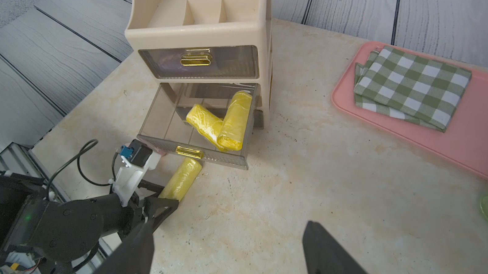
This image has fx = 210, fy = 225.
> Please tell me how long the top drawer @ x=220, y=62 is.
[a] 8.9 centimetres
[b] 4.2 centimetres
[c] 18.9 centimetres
[c] 18.9 centimetres
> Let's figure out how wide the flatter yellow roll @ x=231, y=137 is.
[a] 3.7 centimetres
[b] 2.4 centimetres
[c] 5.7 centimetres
[a] 3.7 centimetres
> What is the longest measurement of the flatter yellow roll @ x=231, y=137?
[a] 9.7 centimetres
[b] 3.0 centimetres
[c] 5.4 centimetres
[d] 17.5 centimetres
[a] 9.7 centimetres
